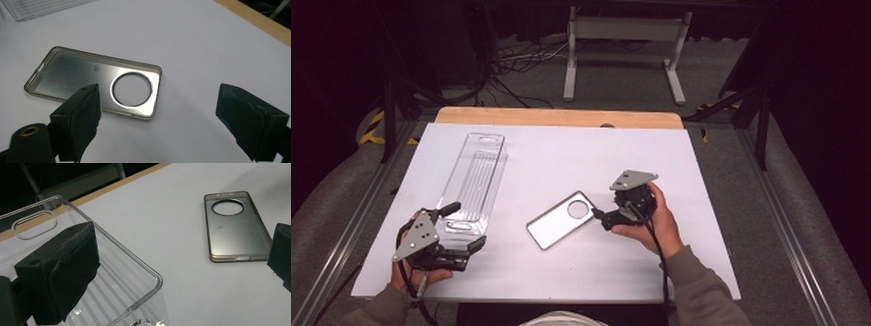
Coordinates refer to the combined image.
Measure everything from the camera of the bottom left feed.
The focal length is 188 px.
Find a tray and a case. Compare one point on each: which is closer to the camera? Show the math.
Tray: pixel (117, 277), depth ~ 23.0 cm
Case: pixel (236, 229), depth ~ 27.8 cm
Comparison: 23.0 < 27.8
Closer: tray
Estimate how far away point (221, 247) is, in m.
0.249
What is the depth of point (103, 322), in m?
0.182
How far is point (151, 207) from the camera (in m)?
0.369
